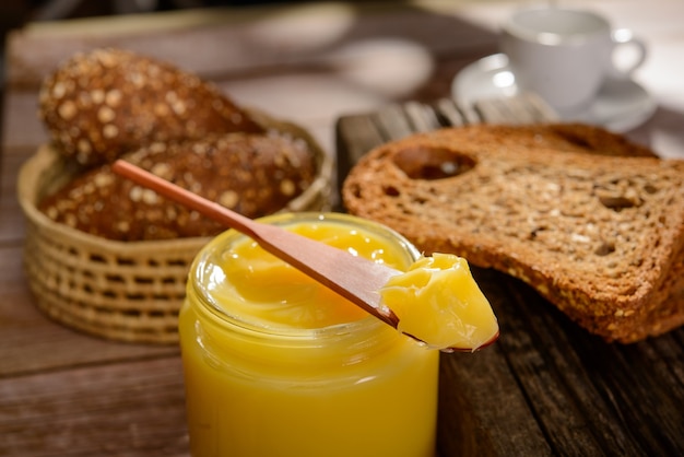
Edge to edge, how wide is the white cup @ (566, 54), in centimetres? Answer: Around 8.9 centimetres.
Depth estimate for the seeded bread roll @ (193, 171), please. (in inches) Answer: Around 26.9 inches.
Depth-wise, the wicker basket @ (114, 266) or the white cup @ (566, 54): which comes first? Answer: The wicker basket.
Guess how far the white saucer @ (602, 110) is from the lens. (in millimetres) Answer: Around 874 millimetres.
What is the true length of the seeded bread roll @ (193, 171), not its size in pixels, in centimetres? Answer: Around 13.6 centimetres.
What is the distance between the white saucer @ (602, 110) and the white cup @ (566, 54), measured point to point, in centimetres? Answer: Around 4.8 centimetres.
